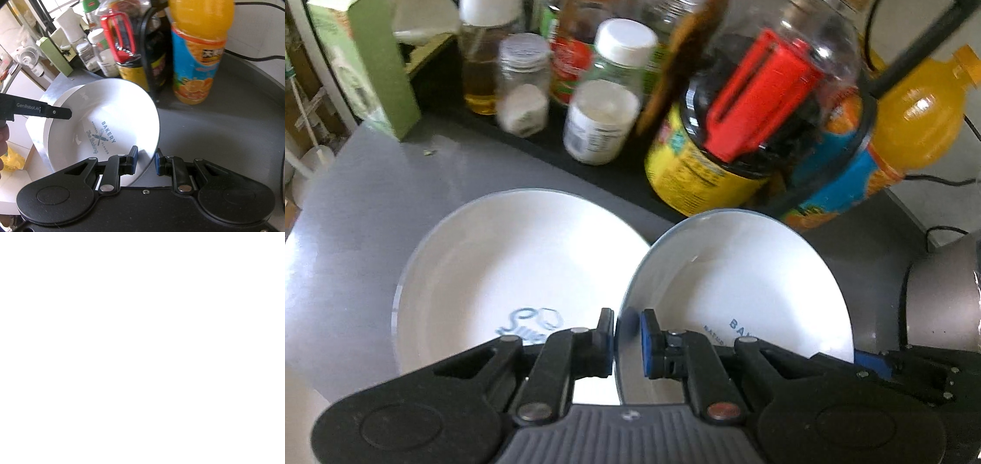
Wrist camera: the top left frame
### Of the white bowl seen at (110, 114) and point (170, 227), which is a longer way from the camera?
Probably the white bowl seen at (110, 114).

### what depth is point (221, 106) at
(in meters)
About 0.262m.

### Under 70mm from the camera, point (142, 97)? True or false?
false

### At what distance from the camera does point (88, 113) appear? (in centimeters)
I'd estimate 18.5cm.

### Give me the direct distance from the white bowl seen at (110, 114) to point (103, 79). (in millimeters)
Around 50mm, point to point.

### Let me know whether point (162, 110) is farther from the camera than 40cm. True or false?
false

